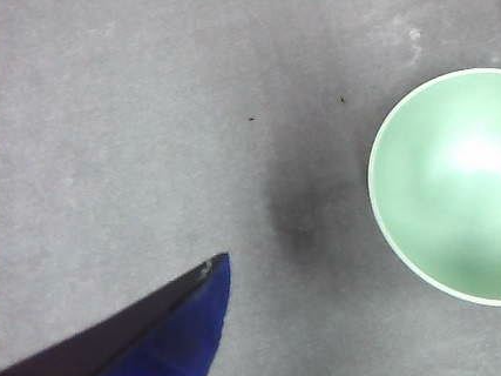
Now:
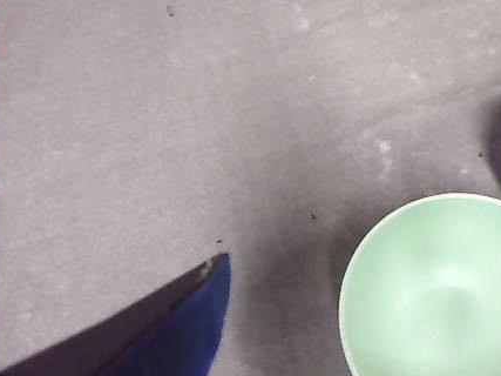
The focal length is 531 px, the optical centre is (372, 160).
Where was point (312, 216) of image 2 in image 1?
[341, 99]
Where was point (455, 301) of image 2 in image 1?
[480, 179]
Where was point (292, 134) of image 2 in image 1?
[322, 19]
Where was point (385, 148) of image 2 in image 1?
[415, 35]
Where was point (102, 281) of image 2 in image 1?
[141, 151]
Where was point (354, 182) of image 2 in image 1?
[383, 67]
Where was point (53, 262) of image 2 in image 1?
[93, 133]
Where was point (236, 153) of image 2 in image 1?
[266, 36]
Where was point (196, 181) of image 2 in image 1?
[228, 62]
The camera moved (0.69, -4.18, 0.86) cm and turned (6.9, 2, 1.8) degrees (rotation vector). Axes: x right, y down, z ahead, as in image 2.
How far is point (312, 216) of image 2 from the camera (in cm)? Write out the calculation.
Match in image 1: (341, 99)
Lens distortion: small
With the camera's turn undone = (341, 99) rotated by (-6.9, -2, -1.8) degrees = (322, 164)
Parallax in y = 164 - 216 = -52 px
Pixels from centre = 164 - 160 = 4 px
Depth = (focal length * move down - pixels from centre * move ahead) / parallax = (531 * (-4.18) - 4 * 0.86) / (-52) = (-2219.58 - 3.44) / (-52) = -2223.02 / (-52) = 42.8 cm
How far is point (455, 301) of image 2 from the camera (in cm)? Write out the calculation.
Match in image 1: (480, 179)
Lens distortion: small
With the camera's turn undone = (480, 179) rotated by (-6.9, -2, -1.8) degrees = (463, 240)
Parallax in y = 240 - 301 = -61 px
Pixels from centre = 240 - 160 = 80 px
Depth = (focal length * move down - pixels from centre * move ahead) / parallax = (531 * (-4.18) - 80 * 0.86) / (-61) = (-2219.58 - 68.8) / (-61) = -2288.38 / (-61) = 37.5 cm
